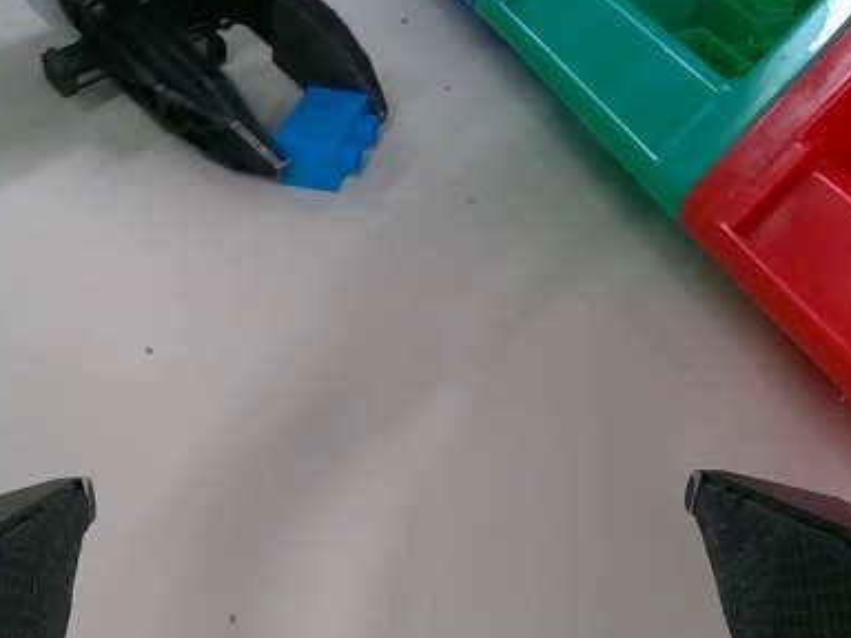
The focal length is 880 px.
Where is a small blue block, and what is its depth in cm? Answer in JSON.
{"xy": [329, 136], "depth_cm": 25.2}
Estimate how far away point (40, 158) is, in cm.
28.1
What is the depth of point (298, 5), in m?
0.28
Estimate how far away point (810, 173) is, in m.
0.18
